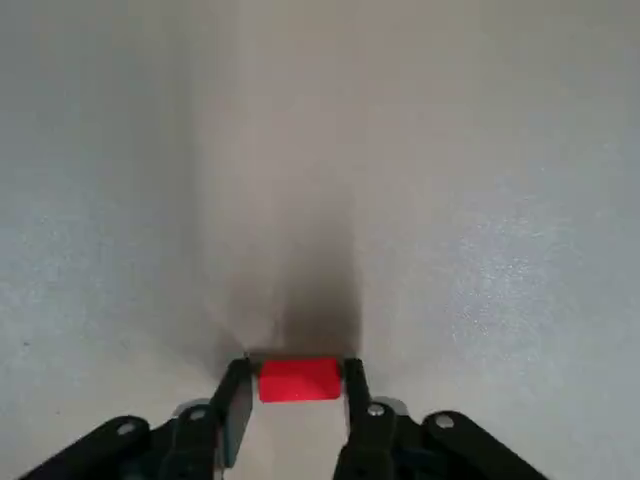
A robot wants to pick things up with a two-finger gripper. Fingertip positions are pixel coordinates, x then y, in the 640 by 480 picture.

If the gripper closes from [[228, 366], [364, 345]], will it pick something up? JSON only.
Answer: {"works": false, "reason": "slips"}

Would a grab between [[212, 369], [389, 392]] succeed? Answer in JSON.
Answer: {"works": true}

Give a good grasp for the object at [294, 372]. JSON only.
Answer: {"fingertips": [[234, 387], [368, 367]]}

